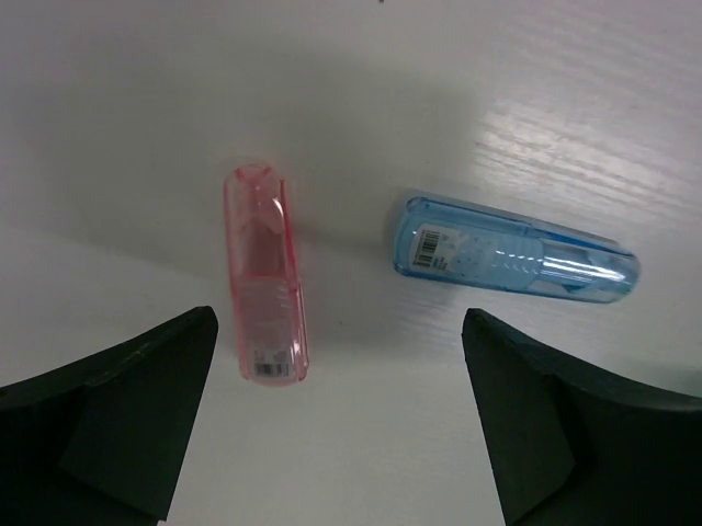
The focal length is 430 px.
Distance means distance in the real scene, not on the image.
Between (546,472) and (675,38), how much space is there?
12.6 centimetres

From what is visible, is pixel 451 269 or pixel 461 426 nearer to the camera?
pixel 451 269

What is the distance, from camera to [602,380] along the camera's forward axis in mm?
82

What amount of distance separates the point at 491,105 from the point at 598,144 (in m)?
0.037

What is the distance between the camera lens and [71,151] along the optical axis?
145mm

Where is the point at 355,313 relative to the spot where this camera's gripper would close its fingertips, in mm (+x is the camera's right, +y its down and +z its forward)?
(7, 1, 18)

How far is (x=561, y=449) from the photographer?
0.079 metres

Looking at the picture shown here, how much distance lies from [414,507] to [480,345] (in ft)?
0.432

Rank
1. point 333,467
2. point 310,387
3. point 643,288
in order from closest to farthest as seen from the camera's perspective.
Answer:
point 643,288, point 310,387, point 333,467

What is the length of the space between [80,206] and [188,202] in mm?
41

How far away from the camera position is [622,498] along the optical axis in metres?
0.065

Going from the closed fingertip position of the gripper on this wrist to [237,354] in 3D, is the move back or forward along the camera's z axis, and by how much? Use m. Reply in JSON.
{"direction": "forward", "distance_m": 0.030}

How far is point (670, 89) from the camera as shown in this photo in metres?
0.128

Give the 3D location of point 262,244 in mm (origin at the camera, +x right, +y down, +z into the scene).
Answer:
(-31, -8, 146)

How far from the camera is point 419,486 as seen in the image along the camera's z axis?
20.9 cm

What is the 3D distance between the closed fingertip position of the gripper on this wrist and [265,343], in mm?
32

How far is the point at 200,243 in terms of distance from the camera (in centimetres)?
15.8

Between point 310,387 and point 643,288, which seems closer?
point 643,288

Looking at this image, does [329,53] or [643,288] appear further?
[643,288]

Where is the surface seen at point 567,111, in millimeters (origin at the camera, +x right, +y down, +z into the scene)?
(66, -49, 132)

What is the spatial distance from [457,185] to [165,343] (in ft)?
0.334

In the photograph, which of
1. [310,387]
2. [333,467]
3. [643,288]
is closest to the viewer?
[643,288]

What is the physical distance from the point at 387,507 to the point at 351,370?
3.50 inches

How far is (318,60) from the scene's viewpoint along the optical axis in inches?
5.11

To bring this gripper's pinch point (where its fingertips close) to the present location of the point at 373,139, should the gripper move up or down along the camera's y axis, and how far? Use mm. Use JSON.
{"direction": "up", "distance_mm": 58}

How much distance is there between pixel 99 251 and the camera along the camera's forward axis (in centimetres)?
16.1

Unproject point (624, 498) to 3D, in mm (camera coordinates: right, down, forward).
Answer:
(41, 35, 65)
